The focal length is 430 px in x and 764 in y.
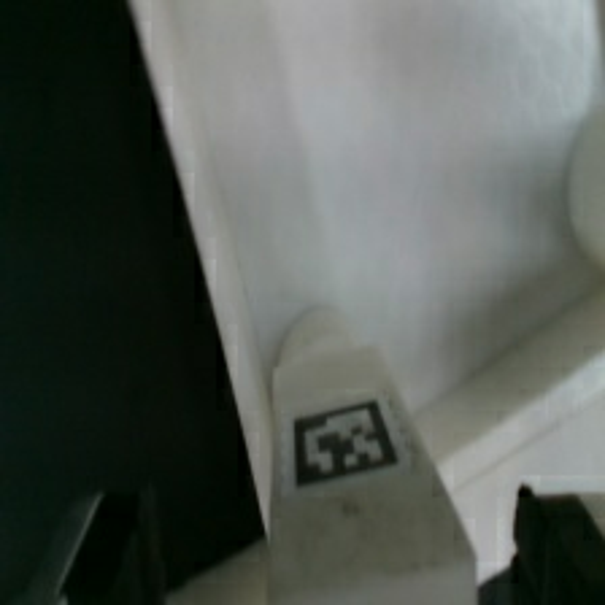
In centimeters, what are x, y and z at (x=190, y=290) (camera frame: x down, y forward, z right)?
(-0.1, 15.4, -4.2)

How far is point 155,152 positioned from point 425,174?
3.76 inches

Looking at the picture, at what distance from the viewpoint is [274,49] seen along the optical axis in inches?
5.76

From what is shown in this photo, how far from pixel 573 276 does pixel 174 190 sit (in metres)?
0.15

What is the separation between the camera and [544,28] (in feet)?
0.50

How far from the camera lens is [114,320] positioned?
0.504 feet

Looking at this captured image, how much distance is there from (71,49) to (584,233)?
0.603ft

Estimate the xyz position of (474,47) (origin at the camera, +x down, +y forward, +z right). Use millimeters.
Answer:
(-50, 151, 59)

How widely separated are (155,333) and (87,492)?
0.143 ft

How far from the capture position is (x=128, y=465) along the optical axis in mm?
160

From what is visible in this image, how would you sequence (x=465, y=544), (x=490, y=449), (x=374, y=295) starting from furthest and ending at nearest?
(x=374, y=295)
(x=490, y=449)
(x=465, y=544)

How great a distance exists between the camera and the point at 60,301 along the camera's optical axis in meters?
0.15

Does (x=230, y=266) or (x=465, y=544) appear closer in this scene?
(x=465, y=544)

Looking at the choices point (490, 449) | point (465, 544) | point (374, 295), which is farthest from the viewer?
point (374, 295)

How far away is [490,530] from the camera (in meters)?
0.14

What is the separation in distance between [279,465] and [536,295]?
0.12 meters

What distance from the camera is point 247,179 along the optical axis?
150 millimetres

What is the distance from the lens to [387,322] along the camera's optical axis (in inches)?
6.25

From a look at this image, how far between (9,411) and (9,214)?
0.04m

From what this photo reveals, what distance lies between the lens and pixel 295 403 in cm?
11.4

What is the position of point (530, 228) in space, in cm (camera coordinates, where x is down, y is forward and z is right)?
(-1.4, 15.8, 8.3)

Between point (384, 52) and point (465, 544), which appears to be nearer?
point (465, 544)
